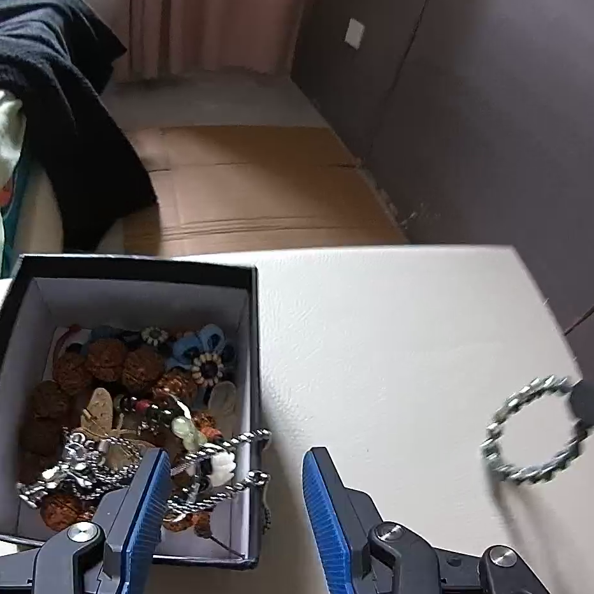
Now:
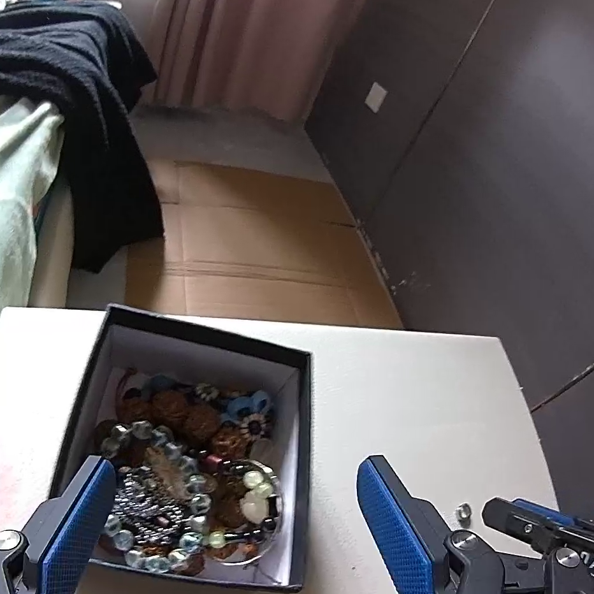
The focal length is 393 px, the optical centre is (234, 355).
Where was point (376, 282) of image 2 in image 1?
[384, 220]
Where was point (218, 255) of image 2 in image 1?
[216, 214]
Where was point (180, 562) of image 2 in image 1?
hidden
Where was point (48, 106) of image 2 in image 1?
[1, 93]
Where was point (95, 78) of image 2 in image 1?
[50, 58]
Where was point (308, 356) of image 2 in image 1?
[253, 272]
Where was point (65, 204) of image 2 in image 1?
[43, 187]
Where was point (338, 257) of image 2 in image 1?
[341, 199]
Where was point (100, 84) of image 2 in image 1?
[56, 63]
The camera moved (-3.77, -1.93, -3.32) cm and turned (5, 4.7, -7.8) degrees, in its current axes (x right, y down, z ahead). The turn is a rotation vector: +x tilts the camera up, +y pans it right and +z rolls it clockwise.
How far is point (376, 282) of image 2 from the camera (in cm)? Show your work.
In image 1: (384, 220)
Lens distortion: too large to triangulate
Depth ≈ 102.8 cm
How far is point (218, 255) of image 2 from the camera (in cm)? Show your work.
In image 1: (216, 214)
Lens distortion: too large to triangulate
Depth ≈ 92.8 cm
